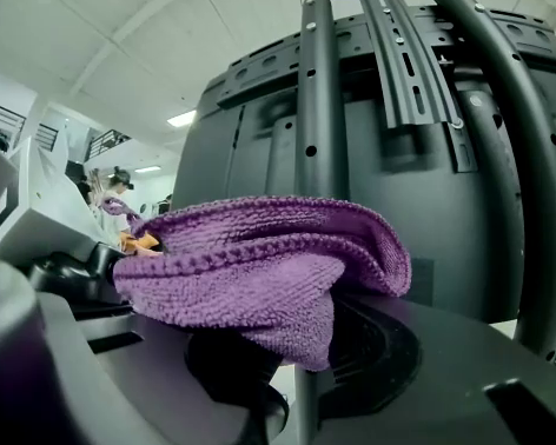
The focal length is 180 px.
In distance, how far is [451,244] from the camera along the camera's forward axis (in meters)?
0.137

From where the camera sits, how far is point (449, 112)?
0.347 ft

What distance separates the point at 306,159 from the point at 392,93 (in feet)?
0.440

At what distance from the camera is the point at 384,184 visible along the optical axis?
0.182m

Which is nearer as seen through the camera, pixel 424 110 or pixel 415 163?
pixel 424 110

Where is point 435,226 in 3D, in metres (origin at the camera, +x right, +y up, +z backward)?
(0.166, -0.010, -0.148)

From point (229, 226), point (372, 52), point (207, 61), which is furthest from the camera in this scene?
point (207, 61)

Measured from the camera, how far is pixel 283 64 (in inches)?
8.91

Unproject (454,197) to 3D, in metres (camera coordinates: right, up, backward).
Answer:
(0.190, 0.021, -0.137)

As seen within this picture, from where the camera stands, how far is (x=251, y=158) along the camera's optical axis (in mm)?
347

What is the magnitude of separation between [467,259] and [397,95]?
7.68 inches

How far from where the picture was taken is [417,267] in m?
0.155

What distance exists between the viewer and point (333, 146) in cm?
13.3

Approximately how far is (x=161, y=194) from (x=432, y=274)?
585.0 centimetres

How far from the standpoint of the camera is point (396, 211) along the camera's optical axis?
0.173m

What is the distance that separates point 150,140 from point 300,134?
457.0 centimetres

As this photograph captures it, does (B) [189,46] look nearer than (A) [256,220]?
No

